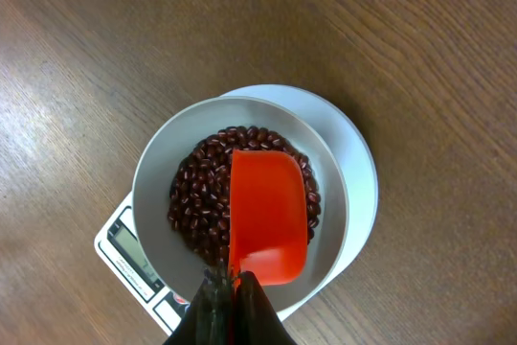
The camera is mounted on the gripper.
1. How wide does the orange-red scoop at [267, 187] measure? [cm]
2.6 cm
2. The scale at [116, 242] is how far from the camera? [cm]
26.6 cm
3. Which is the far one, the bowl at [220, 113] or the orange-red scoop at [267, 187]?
The bowl
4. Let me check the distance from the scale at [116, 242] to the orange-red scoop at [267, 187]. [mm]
201 mm
